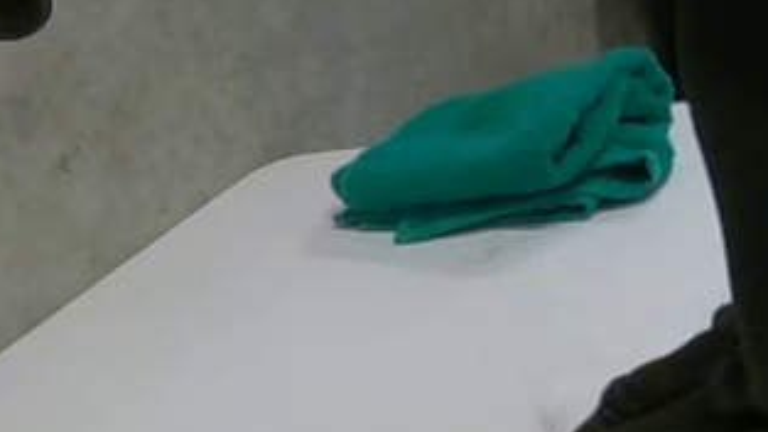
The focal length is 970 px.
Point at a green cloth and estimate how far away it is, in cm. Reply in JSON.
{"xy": [555, 146], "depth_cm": 58.5}
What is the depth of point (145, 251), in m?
0.895
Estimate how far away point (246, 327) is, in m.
0.646
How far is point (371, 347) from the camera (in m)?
0.557
